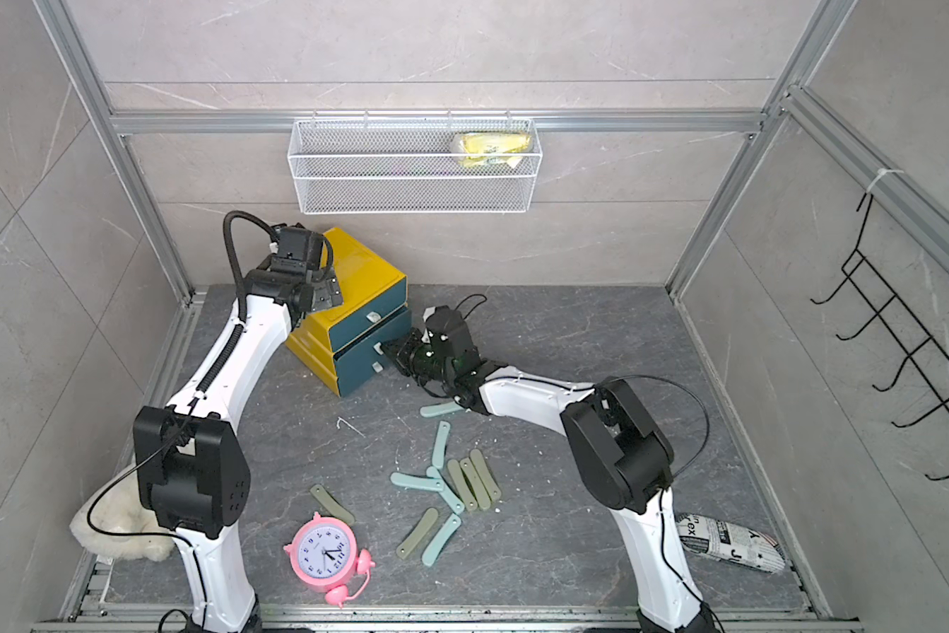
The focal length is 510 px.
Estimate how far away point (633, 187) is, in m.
1.062
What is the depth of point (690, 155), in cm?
100.6
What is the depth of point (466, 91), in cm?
90.8
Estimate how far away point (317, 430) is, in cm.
99.8
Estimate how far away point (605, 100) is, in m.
0.921
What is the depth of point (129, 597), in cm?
81.2
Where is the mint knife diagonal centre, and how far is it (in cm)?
(451, 501), 89.7 cm
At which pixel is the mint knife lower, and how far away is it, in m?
(432, 554), 0.844 m
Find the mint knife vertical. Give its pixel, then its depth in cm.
(439, 448), 96.3 cm
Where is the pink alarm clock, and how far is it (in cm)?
(325, 552), 82.2 cm
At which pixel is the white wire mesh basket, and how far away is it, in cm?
(451, 165), 91.2 cm
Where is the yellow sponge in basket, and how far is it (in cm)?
(478, 149), 86.5 cm
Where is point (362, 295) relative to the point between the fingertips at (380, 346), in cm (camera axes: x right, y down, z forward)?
-2.8, -9.2, -7.2
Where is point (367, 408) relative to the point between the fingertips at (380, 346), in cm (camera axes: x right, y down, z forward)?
-2.9, 12.3, 4.1
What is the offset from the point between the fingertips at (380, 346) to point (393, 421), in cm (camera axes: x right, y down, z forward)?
2.4, 14.6, 2.5
